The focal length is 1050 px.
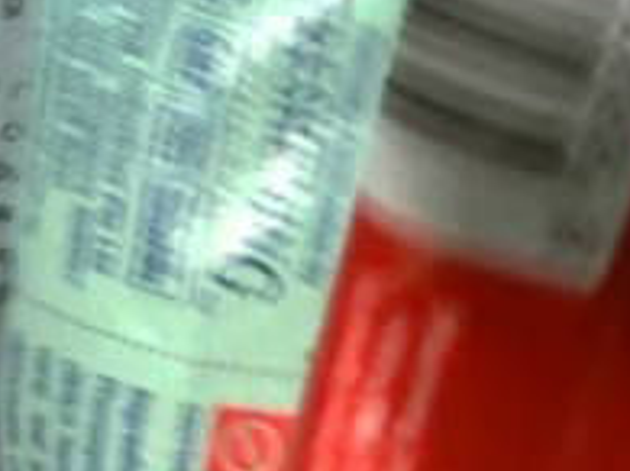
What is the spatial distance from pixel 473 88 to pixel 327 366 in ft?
0.060

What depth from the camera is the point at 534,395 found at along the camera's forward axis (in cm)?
6.0

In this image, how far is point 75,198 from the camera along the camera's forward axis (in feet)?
0.216

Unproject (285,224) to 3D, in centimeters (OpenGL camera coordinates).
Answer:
(-0.1, 0.1, -6.1)

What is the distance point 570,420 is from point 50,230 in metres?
0.033

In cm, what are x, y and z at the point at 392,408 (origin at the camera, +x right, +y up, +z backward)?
(0.5, -1.0, -6.2)

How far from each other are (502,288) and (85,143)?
0.083ft

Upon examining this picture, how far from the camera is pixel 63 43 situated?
64 mm

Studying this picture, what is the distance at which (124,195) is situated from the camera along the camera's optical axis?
0.210 ft

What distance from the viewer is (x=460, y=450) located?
6.2 centimetres

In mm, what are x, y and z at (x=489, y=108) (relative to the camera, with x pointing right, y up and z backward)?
(10, 7, -58)

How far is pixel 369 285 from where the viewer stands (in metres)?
0.061

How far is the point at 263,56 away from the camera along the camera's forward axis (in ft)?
0.194

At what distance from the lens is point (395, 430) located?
6.2cm

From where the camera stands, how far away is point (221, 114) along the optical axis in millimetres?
61

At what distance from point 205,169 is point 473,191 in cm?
1.5

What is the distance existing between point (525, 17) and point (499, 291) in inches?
0.61
